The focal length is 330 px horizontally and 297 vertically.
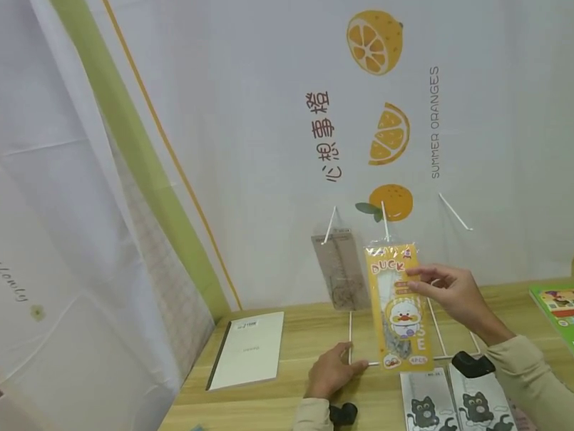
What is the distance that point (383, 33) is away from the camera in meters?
0.53

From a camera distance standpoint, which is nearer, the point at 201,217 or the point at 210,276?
the point at 201,217

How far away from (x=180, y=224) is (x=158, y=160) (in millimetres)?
150

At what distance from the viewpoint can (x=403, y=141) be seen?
621mm

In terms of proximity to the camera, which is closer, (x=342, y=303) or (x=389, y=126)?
(x=389, y=126)

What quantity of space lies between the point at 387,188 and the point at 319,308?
38.8 cm

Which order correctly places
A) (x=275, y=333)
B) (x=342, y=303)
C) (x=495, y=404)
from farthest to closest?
(x=275, y=333) > (x=342, y=303) > (x=495, y=404)

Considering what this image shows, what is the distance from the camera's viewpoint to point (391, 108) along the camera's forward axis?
23.45 inches

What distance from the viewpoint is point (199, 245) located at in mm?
748

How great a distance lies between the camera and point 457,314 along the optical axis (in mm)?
426

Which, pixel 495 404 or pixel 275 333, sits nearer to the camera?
pixel 495 404

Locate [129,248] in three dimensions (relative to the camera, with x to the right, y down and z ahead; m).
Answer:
(-0.270, 0.065, 0.644)

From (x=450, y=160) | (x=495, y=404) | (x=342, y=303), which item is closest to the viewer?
(x=495, y=404)

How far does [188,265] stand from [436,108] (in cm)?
62.3

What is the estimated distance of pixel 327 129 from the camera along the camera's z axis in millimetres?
643

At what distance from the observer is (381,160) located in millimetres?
649

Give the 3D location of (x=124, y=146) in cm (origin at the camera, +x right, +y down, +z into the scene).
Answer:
(-26.7, -12.8, 61.5)

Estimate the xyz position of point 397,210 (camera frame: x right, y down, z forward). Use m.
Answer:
(0.244, -0.012, 0.709)

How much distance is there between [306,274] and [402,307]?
39.1 centimetres

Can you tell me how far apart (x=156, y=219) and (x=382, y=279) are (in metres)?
0.45

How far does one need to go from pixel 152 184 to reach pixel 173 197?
0.04 metres

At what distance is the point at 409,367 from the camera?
0.49m

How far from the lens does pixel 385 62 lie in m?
0.55
